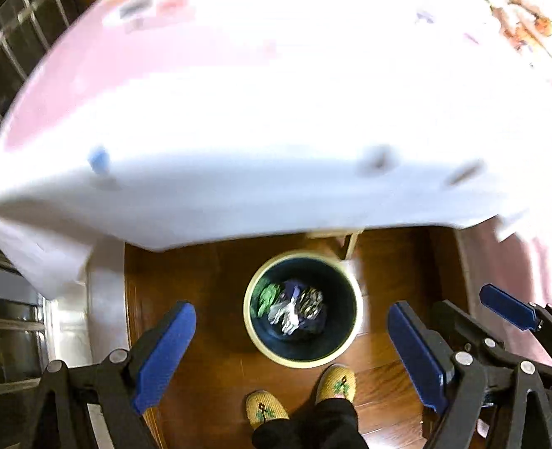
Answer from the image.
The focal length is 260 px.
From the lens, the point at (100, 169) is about 10.4 cm away.
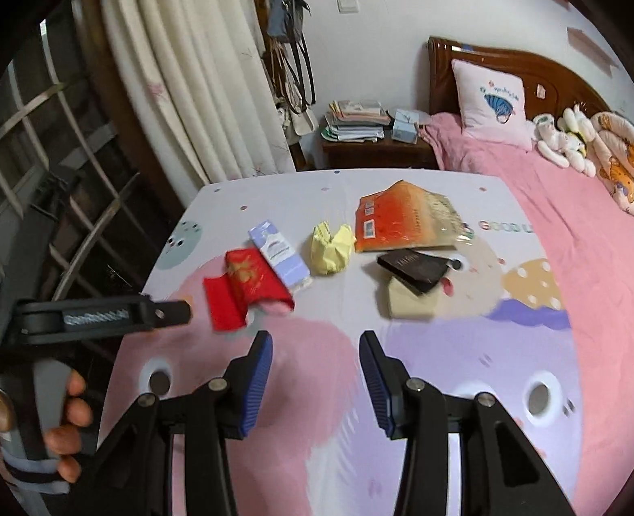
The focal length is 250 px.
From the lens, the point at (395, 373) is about 8.1 cm away.
